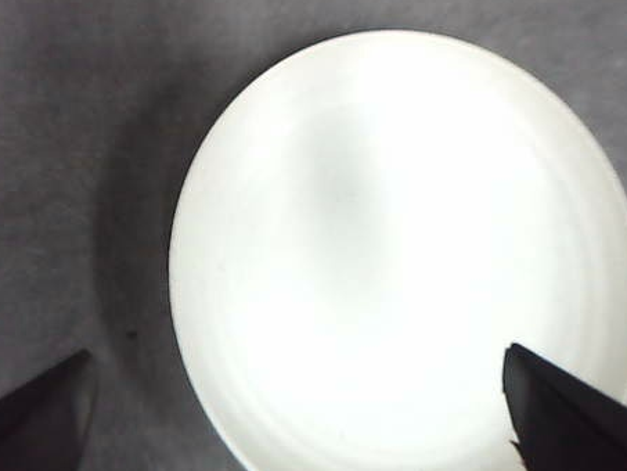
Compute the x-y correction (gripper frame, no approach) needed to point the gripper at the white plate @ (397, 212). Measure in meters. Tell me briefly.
Shift 0.041 m right and 0.026 m down.
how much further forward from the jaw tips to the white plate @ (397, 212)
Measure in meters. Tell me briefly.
0.156 m.
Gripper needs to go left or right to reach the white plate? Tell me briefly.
I'd say right.
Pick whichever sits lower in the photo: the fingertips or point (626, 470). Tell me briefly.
Point (626, 470) is lower in the photo.
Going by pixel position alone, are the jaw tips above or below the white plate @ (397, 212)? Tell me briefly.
In the photo, the jaw tips are below the white plate @ (397, 212).
